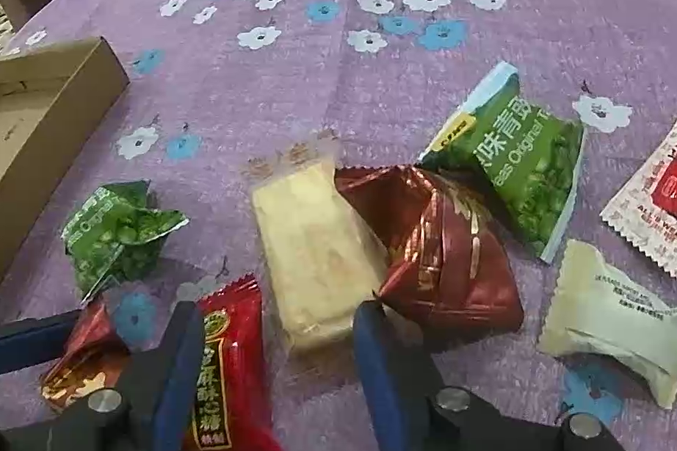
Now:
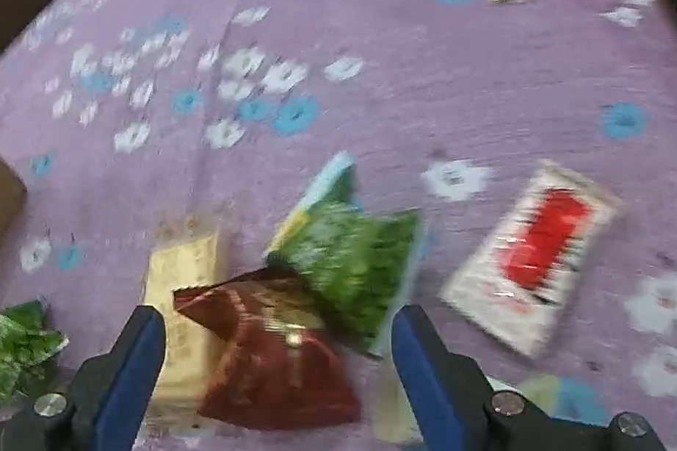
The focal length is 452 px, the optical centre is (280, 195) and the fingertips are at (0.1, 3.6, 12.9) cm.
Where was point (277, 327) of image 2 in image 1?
[462, 211]
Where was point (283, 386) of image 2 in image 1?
[463, 276]
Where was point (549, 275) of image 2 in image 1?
out of view
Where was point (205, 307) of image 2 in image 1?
[375, 188]
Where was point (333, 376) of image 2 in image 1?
[503, 277]
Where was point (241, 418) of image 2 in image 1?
[417, 308]
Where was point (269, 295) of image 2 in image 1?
[449, 181]
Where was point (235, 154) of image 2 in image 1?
[380, 61]
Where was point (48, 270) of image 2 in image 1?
[153, 158]
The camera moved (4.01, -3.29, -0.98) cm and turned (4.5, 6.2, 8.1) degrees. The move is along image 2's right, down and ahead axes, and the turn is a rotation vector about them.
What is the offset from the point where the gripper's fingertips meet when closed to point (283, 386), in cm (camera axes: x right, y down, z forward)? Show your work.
Same point in image 1: (463, 276)
Lens distortion: too large to triangulate
Estimated depth ≈ 12.7 cm
Right of the camera ≈ 0.1 cm
Down from the camera ≈ 5.7 cm
Offset = (right, down, depth) − fingertips = (0.1, 5.7, 12.7) − (0.1, 3.6, 12.9) = (0.0, 2.1, -0.2) cm
Is that point where the fingertips would close? no
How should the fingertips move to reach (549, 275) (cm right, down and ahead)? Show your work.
Same point in image 1: out of view, so can't triangulate
Estimated depth ≈ 12.9 cm
Right of the camera ≈ 8.9 cm
Down from the camera ≈ 2.7 cm
Offset = (right, down, depth) − fingertips = (8.9, 2.7, 12.9) − (0.1, 3.6, 12.9) = (8.8, -0.9, 0.0) cm
Is that point where the fingertips would close? no
